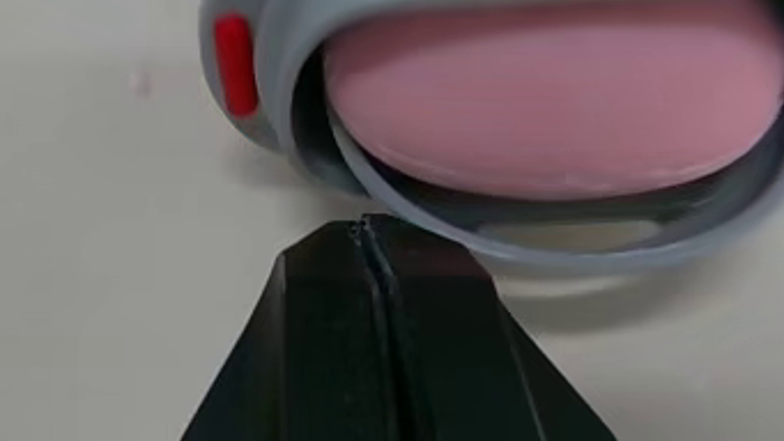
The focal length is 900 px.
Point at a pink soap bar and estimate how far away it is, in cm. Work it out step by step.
Position in the image: (605, 97)
Edges: (554, 6), (564, 198)
Span in pixels = sqrt((564 - 554)^2 + (198 - 6)^2) = 192 px
Physical span: about 1.9 cm
Distance from the camera = focal length * physical span / span in pixels = 900 * 1.9 / 192 = 8.9 cm
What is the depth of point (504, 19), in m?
0.09
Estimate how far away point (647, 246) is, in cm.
9.6
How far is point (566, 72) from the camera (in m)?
0.09
